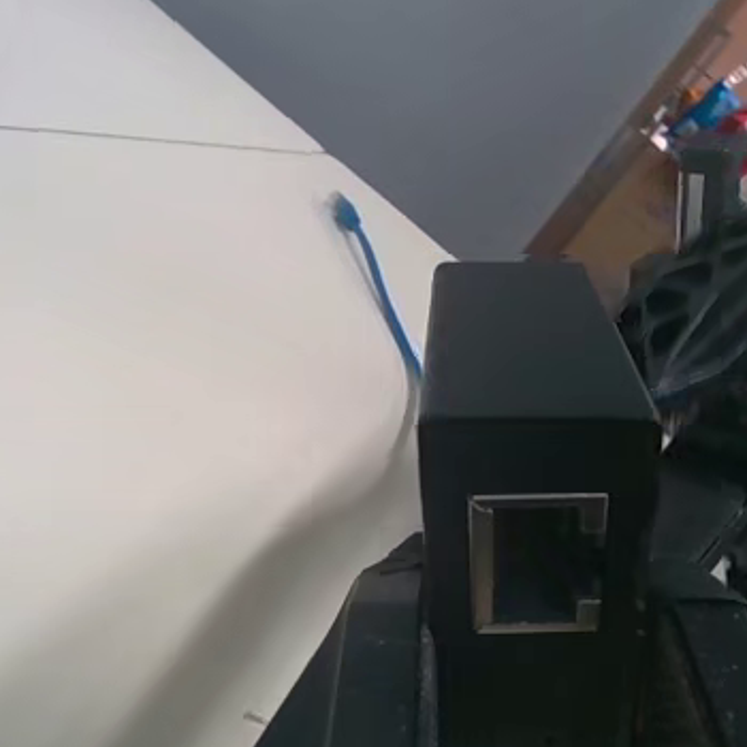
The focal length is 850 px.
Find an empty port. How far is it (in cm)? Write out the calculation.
Pixel: (536, 562)
Edges: (470, 563), (605, 563)
Size in pixels = 605 - 470 = 135 px
Real size ~ 1.2 cm
Depth = focal length * real size / size in pixels = 850 * 1.2 / 135 = 7.6 cm
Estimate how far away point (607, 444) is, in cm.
7.1
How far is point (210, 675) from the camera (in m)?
0.195
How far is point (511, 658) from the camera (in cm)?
7.7
